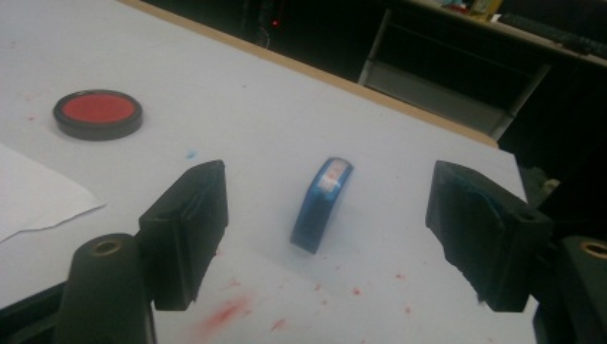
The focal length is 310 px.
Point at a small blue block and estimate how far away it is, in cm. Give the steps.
Position in the image: (322, 205)
Edges: (300, 246), (339, 158)
Span in pixels = sqrt((339 - 300)^2 + (246 - 158)^2) = 96 px
Physical span ≈ 6.8 cm
Distance from the camera = focal length * physical span / span in pixels = 310 * 6.8 / 96 = 22.0 cm
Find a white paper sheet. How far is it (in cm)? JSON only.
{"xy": [32, 195], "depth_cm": 20.9}
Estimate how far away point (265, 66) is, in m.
0.475
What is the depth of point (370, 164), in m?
0.336
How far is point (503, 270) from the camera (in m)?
0.069
